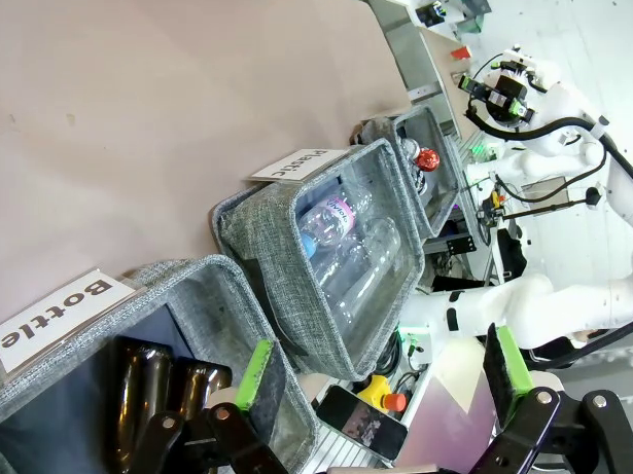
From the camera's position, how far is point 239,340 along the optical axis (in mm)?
347

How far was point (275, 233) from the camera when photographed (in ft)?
1.090

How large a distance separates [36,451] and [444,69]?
203.3 centimetres

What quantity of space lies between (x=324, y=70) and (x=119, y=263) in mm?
490

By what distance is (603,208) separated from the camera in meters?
2.442

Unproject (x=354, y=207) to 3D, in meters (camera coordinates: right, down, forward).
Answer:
(0.060, -0.047, 0.586)

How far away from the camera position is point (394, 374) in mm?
844

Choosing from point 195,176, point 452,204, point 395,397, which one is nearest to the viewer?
point 195,176

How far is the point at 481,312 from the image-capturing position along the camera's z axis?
0.784m

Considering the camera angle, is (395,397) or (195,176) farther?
(395,397)

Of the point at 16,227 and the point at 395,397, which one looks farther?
the point at 395,397

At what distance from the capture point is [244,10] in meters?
0.473

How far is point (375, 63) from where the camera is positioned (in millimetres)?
803

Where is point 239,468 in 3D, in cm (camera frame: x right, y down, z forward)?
(-1.8, 5.3, 7.3)

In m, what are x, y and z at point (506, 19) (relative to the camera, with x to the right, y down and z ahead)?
(1.591, -1.838, 2.468)

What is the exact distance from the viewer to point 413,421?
75.3 centimetres

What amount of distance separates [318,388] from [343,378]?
0.193 m

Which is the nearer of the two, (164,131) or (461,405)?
(164,131)

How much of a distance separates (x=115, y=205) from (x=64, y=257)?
0.069 metres

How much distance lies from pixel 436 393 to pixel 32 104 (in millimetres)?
975

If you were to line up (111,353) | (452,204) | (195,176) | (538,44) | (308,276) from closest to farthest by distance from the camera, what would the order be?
1. (111,353)
2. (308,276)
3. (195,176)
4. (452,204)
5. (538,44)

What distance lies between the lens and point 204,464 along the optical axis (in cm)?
9.1

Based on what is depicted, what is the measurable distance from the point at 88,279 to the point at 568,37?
3.426 metres
